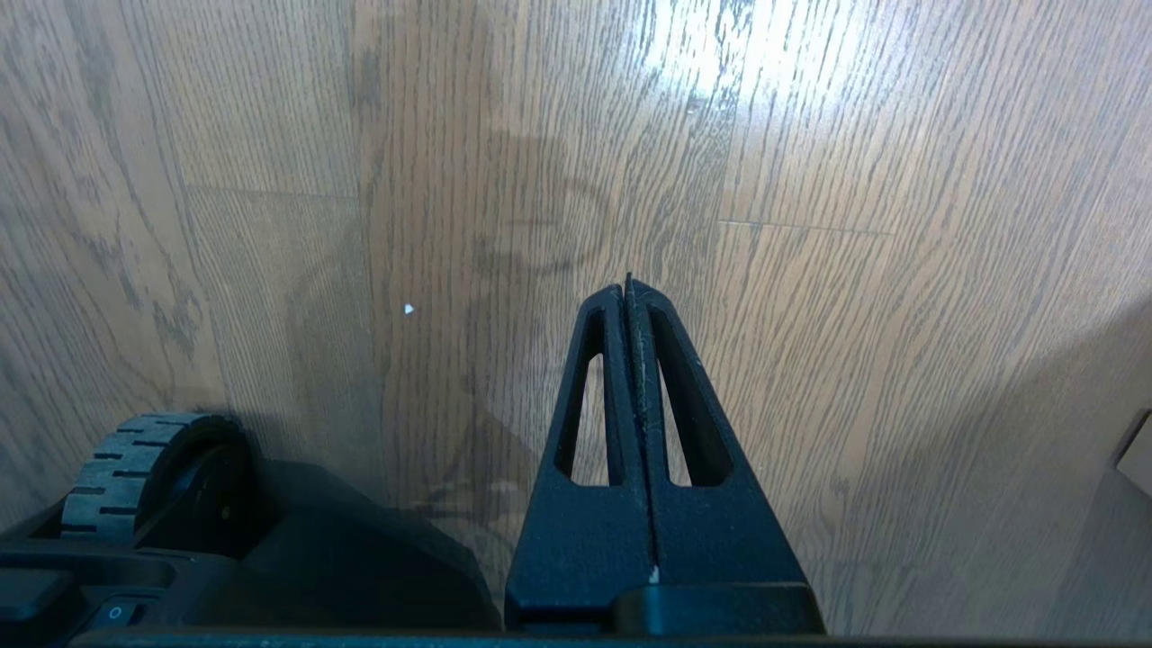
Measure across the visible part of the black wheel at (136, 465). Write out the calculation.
Real size ≈ 6.3 cm
Edges: (109, 435), (167, 501)
Size in the image = sqrt((167 - 109)^2 + (501 - 435)^2) = 88 px
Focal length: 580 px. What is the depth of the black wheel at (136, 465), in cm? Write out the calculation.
Distance = focal length * real size / size in the image = 580 * 6.3 / 88 = 41.5 cm
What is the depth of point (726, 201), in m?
0.391
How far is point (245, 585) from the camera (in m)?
0.321
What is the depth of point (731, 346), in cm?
43.6
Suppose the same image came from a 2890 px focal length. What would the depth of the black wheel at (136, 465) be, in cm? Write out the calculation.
Distance = focal length * real size / size in the image = 2890 * 6.3 / 88 = 206.9 cm
